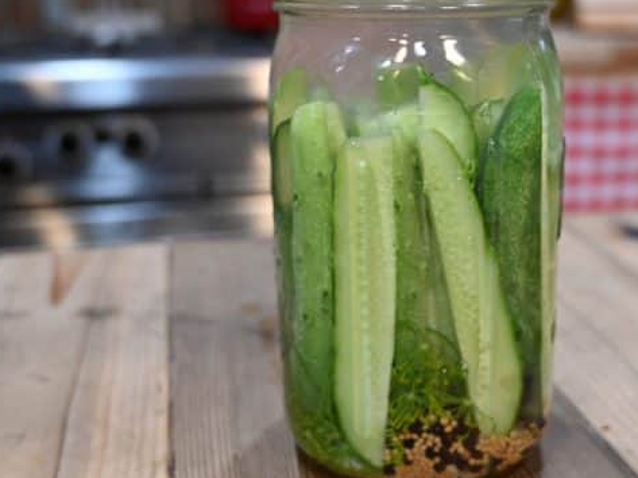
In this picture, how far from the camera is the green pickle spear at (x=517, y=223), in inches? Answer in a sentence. The distance between the lens and the green pickle spear at (x=517, y=223) is 14.9 inches.
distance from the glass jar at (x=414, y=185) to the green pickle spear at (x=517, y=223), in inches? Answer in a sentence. Measured in 3D, the distance from the glass jar at (x=414, y=185) to the green pickle spear at (x=517, y=223) is 1.4 inches.
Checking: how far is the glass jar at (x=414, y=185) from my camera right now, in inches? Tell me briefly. The glass jar at (x=414, y=185) sits 14.4 inches from the camera.
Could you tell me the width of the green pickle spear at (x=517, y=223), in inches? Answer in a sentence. The estimated width of the green pickle spear at (x=517, y=223) is 0.9 inches.
